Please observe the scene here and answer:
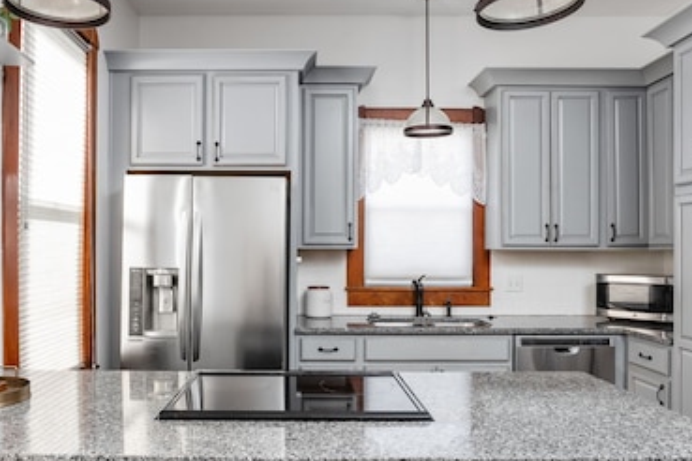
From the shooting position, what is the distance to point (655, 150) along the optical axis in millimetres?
3872

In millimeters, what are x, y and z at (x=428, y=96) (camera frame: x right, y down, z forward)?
(532, -879, 4237)

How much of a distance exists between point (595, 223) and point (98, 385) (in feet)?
10.3

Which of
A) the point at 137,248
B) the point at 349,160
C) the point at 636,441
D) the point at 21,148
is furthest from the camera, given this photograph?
the point at 349,160

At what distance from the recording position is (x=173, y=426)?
1.45m

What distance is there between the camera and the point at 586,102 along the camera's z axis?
398 centimetres

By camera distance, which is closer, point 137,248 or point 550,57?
point 137,248

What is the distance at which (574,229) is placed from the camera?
13.1 ft

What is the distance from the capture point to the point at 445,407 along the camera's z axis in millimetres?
1687

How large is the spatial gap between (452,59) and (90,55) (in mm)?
2306

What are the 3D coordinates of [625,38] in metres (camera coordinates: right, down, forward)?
(1.84, -1.27, 4.37)

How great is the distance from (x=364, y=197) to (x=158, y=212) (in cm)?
149

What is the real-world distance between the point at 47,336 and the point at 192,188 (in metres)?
1.05

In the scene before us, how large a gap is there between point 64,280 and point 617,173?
321 centimetres

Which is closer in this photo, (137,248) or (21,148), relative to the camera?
(21,148)

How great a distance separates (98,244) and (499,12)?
233cm

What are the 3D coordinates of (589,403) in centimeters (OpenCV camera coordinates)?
(66, 48, 177)

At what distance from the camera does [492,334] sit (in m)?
3.58

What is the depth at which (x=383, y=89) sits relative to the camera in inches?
167

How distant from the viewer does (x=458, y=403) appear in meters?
1.73

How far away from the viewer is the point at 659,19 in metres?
4.39

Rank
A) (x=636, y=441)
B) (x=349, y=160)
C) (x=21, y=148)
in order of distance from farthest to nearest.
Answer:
(x=349, y=160) → (x=21, y=148) → (x=636, y=441)

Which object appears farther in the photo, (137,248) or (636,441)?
(137,248)
